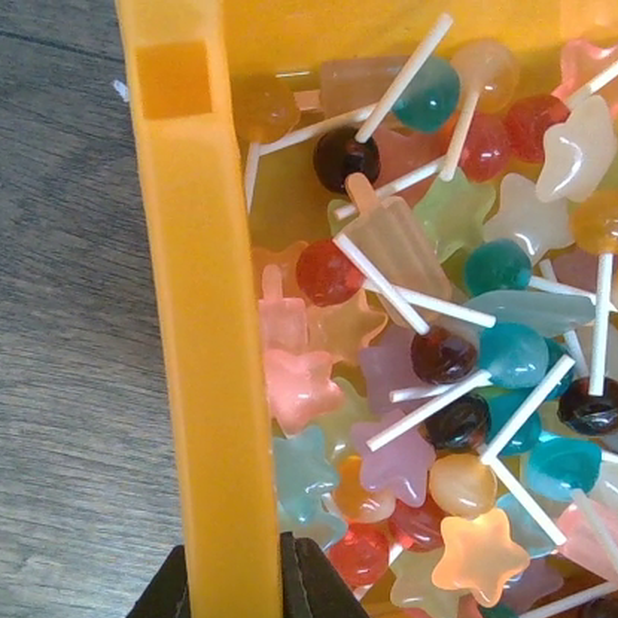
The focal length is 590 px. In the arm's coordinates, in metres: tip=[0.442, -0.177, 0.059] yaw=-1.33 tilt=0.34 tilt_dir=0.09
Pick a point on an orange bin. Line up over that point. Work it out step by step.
Orange bin: at (186, 45)
Spot straight below the gripper: (245, 575)
Gap right in the picture ~ -0.007 m
Gap up in the picture ~ 0.069 m
Picture right, in the arm's axes = (cos(yaw), sin(yaw)) = (cos(-1.33), sin(-1.33)) = (0.238, -0.971)
Picture up, in the arm's axes = (-sin(yaw), cos(yaw)) = (0.971, 0.238)
Move = gap right * picture right + gap up * picture up = -0.007 * (0.238, -0.971) + 0.069 * (0.971, 0.238) = (0.065, 0.023) m
Goal = tip + move = (0.442, -0.177) + (0.065, 0.023) = (0.507, -0.154) m
Distance to move = sqrt(0.065**2 + 0.023**2) = 0.069 m
Already lined up (within 0.02 m)? 0.069 >= 0.02, so no
